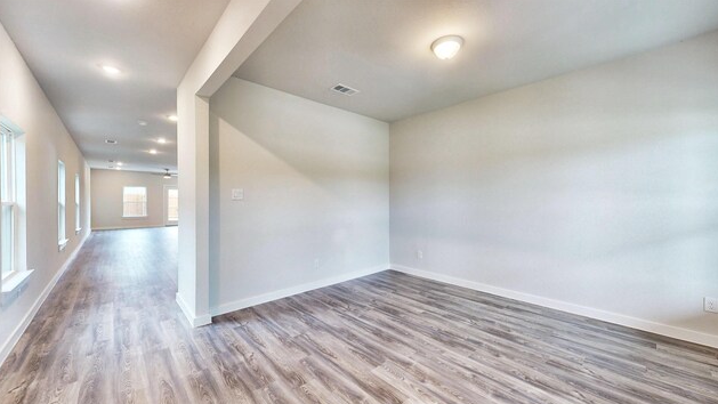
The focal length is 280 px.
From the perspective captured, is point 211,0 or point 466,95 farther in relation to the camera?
point 466,95

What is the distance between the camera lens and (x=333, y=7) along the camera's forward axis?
1.96 metres

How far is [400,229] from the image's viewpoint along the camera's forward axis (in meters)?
4.66

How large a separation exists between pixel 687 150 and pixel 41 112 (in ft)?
21.6

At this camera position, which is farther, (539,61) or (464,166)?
(464,166)

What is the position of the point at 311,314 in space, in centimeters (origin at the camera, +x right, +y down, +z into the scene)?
(-51, 119, 295)

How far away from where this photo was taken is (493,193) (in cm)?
360

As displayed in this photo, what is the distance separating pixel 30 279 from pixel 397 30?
411cm

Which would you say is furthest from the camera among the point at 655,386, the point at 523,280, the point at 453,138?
the point at 453,138

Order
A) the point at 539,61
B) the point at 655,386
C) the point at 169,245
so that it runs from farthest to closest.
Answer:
1. the point at 169,245
2. the point at 539,61
3. the point at 655,386

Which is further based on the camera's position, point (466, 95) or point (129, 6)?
point (466, 95)

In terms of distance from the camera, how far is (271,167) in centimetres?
334

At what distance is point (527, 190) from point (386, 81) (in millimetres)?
2092

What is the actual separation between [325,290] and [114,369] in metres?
2.16

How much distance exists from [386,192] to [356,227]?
34.9 inches

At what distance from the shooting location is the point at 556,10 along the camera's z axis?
201 centimetres

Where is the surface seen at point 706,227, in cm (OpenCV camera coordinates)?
(292, 22, 236)

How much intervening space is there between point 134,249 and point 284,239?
553cm

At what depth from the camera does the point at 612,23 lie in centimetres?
215

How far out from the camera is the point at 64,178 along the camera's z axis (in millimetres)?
4915

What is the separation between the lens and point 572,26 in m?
2.19

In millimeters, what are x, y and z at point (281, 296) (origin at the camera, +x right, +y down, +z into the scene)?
(-951, 1151, 3411)

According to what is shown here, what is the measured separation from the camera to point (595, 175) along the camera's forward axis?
286cm
